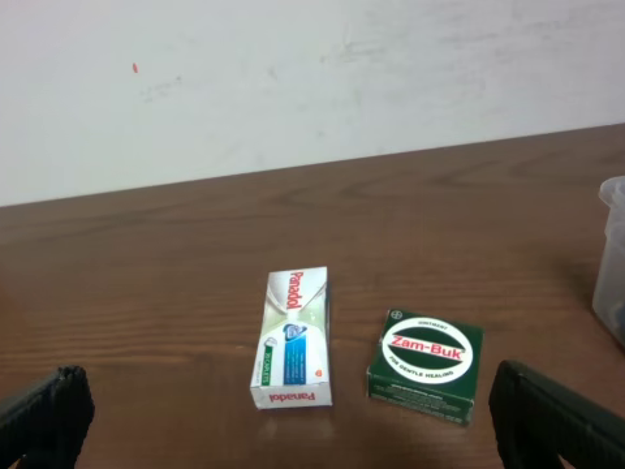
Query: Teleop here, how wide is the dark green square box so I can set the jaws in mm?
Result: 61 mm.
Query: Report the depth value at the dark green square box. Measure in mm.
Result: 261 mm.
